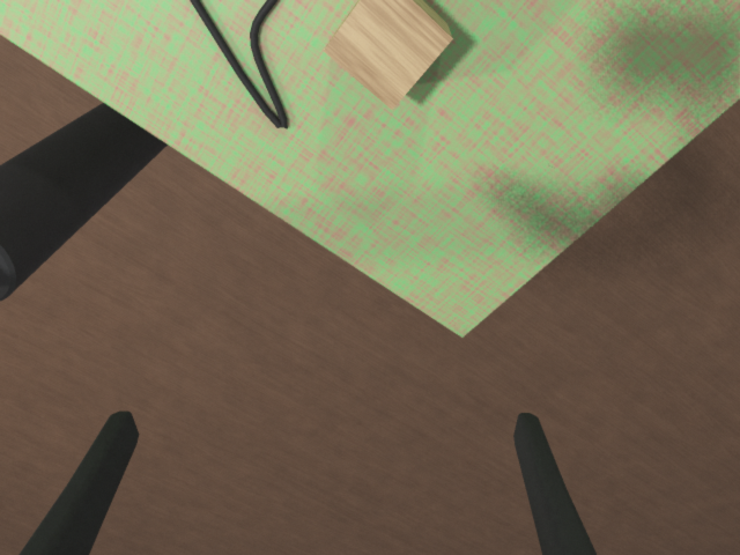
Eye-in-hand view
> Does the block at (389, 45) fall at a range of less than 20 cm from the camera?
No.
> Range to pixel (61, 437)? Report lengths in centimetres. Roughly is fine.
162
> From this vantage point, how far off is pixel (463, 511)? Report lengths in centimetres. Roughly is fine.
172
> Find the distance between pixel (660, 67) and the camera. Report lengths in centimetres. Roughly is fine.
35
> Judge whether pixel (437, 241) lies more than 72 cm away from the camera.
No.
